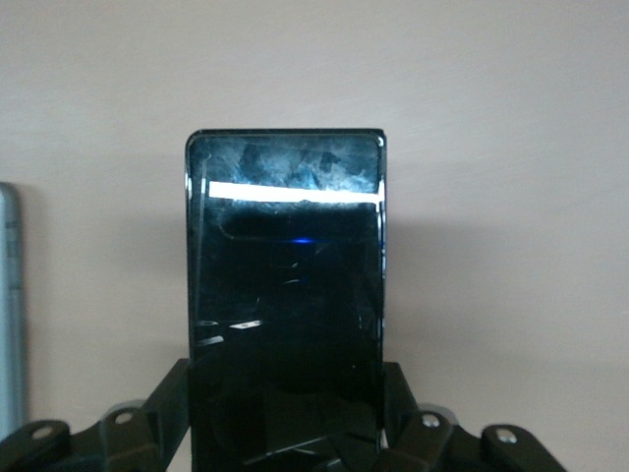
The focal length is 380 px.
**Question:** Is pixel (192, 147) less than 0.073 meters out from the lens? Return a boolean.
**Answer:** false

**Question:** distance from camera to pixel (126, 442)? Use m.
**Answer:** 0.100

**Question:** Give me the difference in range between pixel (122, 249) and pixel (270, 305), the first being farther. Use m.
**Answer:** 0.051

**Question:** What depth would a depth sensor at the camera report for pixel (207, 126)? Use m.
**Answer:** 0.178

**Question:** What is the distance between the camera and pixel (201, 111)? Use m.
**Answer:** 0.177

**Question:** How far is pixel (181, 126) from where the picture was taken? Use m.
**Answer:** 0.179

